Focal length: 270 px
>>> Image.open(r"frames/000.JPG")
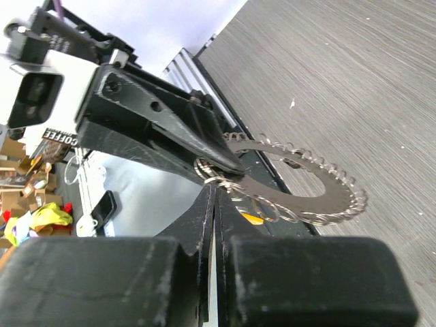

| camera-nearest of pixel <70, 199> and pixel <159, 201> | pixel <159, 201> |
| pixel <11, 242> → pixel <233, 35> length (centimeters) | 284.8 |
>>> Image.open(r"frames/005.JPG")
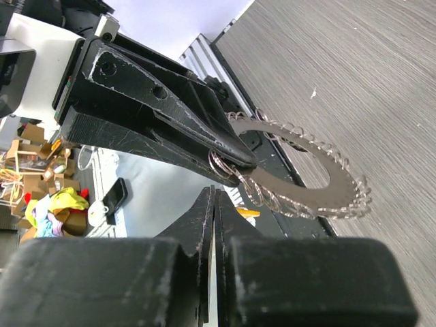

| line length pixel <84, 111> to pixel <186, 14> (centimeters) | 62.6 |
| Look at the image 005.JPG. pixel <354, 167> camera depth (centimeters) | 39.5 |
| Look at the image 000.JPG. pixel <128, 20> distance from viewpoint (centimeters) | 63.4 |
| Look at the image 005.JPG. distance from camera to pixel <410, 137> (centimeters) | 35.8 |
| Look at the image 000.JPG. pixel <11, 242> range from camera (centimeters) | 244.3 |
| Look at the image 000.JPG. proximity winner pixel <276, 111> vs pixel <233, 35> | pixel <276, 111> |
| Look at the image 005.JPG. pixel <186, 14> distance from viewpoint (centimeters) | 67.6 |
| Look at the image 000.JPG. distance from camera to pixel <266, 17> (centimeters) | 60.1 |
